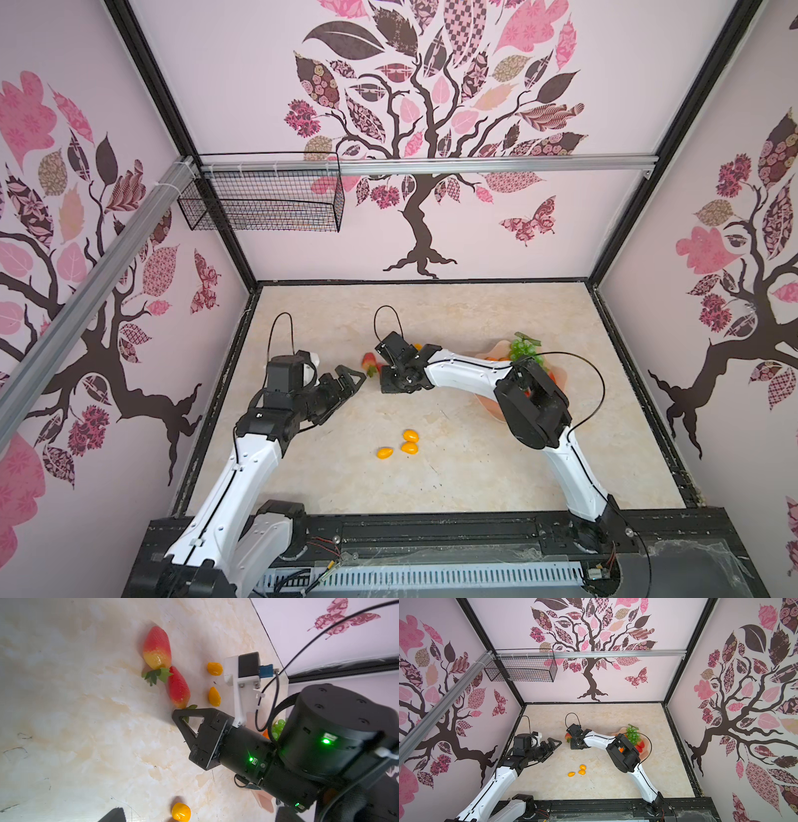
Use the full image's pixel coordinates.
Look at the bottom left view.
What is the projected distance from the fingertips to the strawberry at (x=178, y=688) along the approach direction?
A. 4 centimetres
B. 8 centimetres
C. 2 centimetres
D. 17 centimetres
D
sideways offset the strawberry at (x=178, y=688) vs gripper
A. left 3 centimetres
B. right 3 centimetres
A
